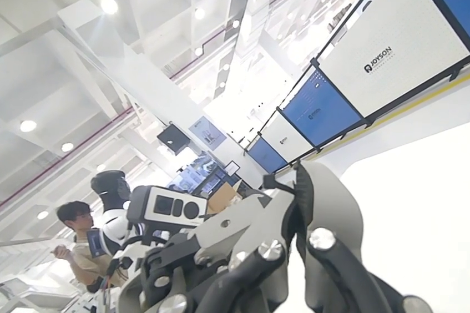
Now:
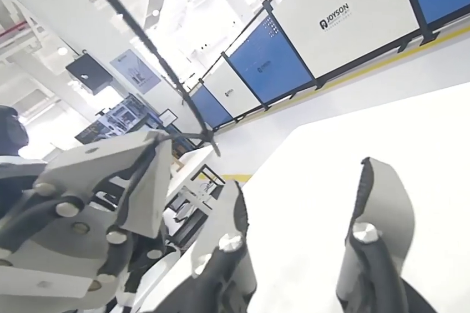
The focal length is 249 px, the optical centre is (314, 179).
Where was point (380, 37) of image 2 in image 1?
[428, 70]
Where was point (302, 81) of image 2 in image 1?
[351, 121]
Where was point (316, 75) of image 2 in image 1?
[364, 115]
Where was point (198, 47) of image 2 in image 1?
[255, 106]
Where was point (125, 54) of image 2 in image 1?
[200, 120]
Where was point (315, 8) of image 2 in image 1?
[358, 56]
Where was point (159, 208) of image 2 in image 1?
moved
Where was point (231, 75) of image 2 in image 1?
[285, 125]
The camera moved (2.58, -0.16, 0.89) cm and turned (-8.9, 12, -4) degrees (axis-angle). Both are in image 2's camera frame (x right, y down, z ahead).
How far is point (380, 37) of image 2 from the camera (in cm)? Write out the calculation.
Same point in image 1: (428, 70)
Lens distortion: small
With the camera's turn undone = (428, 70) rotated by (8.9, -12, 4) degrees = (384, 37)
Shift in x = 384 − 380 = 4 px, too small to triangulate
Depth by eye ≈ 242.3 cm
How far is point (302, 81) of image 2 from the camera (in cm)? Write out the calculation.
Same point in image 1: (351, 121)
Lens distortion: small
With the camera's turn undone = (351, 121) rotated by (8.9, -12, 4) degrees = (305, 80)
Shift in x = 305 − 302 = 3 px, too small to triangulate
Depth by eye ≈ 329.1 cm
